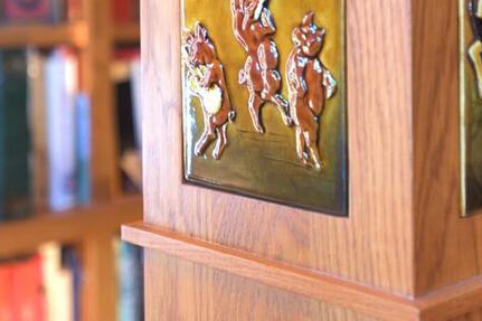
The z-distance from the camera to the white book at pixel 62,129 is 2.0 meters.
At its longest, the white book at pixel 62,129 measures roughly 0.2 meters.
